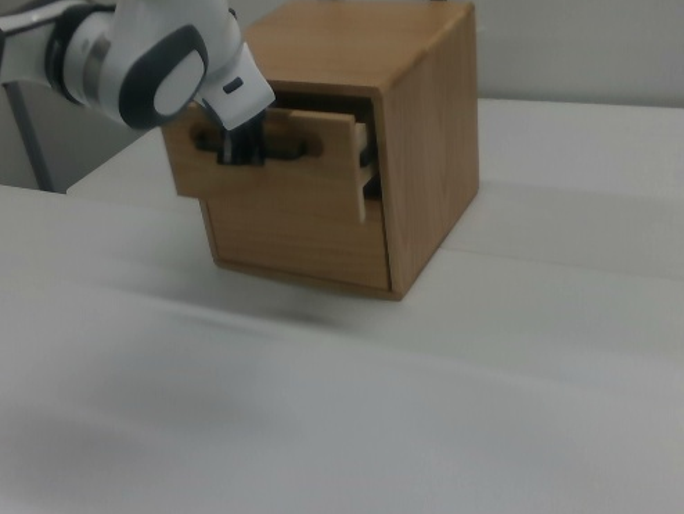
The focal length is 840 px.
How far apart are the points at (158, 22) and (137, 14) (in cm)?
2.0
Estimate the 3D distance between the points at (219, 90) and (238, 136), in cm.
11.5
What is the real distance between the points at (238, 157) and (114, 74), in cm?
24.2
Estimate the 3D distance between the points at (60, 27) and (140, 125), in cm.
11.8
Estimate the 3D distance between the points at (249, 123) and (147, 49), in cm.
23.6
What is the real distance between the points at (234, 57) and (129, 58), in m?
0.139
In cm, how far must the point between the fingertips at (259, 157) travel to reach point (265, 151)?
1.0
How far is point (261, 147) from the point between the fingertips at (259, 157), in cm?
1.5
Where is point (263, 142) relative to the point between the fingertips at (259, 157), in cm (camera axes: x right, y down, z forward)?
0.7, -1.6, -2.2
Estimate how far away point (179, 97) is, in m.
0.810
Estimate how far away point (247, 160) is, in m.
1.016
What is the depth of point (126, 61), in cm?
76.7
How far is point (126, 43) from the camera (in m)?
0.768
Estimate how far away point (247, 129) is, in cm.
99.6
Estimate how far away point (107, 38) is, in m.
0.777
